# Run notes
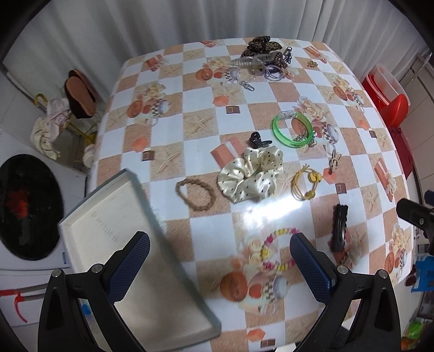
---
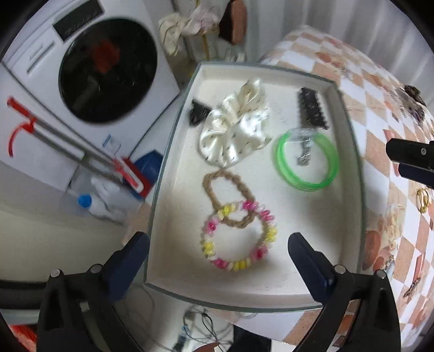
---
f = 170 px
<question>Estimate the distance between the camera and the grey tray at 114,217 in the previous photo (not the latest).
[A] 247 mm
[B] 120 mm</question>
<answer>[A] 247 mm</answer>
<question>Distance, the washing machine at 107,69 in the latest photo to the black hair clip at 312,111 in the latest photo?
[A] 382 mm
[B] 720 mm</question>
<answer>[B] 720 mm</answer>
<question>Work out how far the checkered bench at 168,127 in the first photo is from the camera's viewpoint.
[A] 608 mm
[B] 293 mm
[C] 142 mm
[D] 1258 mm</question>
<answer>[B] 293 mm</answer>
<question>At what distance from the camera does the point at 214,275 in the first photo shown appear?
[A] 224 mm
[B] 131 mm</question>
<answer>[A] 224 mm</answer>
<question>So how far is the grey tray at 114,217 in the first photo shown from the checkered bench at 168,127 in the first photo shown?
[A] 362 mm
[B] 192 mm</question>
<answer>[B] 192 mm</answer>
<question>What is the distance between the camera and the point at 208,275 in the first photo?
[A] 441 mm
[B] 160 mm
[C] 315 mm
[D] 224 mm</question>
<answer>[D] 224 mm</answer>
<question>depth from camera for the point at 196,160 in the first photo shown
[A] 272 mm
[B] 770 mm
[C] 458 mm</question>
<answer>[A] 272 mm</answer>
